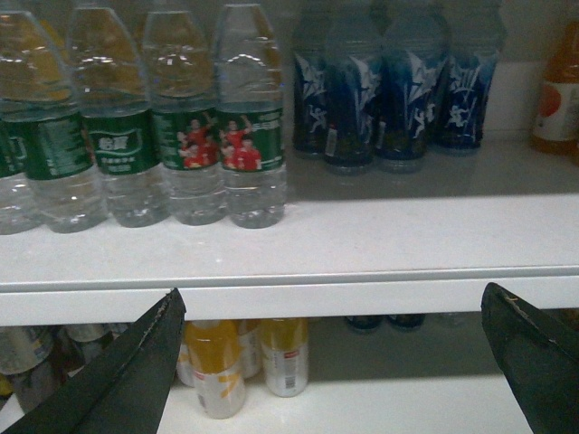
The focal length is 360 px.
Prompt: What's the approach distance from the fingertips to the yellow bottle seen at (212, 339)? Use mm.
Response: About 233 millimeters

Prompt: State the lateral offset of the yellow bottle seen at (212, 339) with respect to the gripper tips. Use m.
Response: 0.109 meters left

